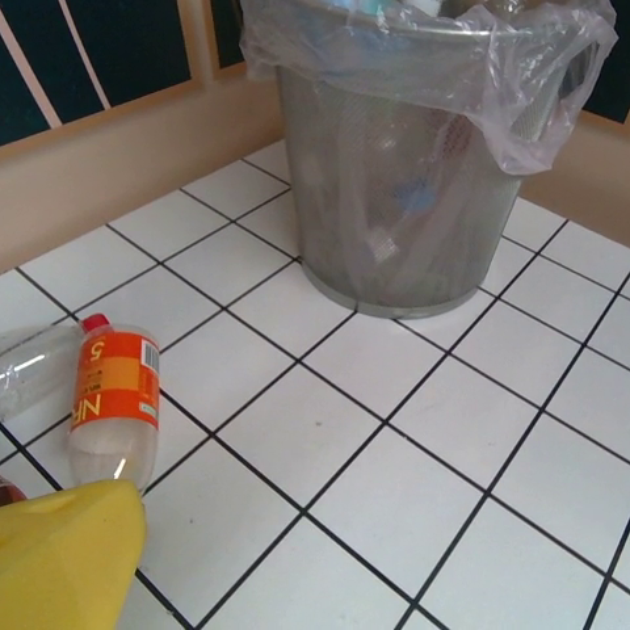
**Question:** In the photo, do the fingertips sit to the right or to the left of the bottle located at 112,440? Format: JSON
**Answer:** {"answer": "right"}

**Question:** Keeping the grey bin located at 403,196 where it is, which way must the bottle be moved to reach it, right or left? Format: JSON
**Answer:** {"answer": "right"}

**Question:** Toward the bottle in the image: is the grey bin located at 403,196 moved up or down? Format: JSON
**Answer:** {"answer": "down"}

